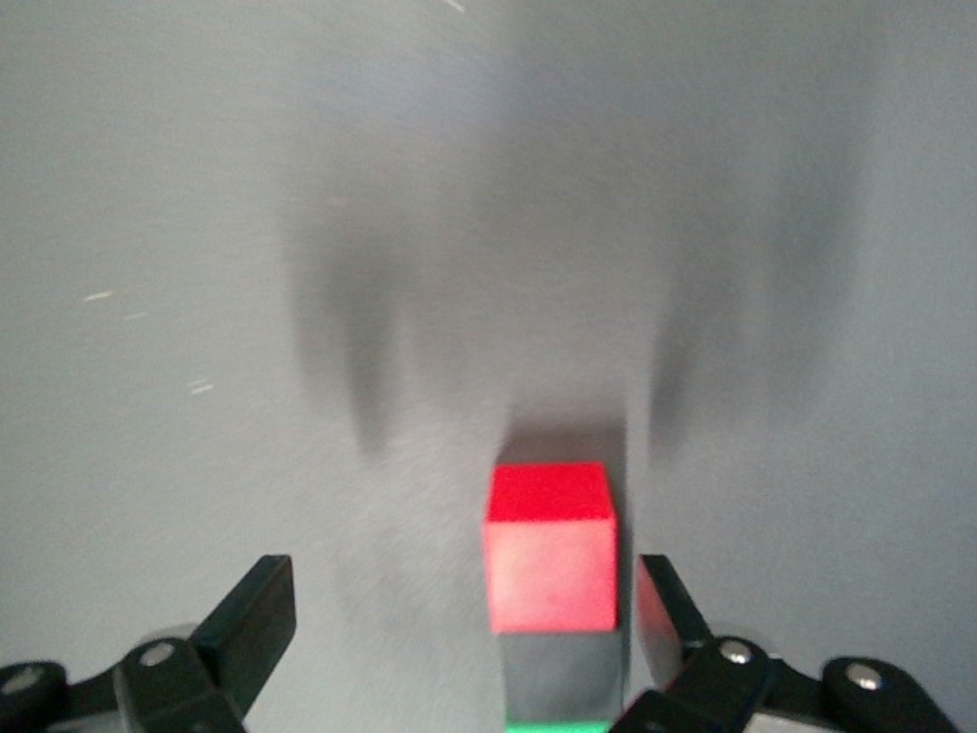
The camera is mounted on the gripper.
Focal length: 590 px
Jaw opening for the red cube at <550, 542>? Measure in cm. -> About 3.4 cm, judging by the image.
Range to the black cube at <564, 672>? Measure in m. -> I'd estimate 0.208 m.
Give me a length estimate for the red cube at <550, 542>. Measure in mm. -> Approximately 50 mm.
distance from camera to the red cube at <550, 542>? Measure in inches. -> The depth is 6.0 in.
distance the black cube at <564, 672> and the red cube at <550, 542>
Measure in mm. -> About 84 mm, straight-line.
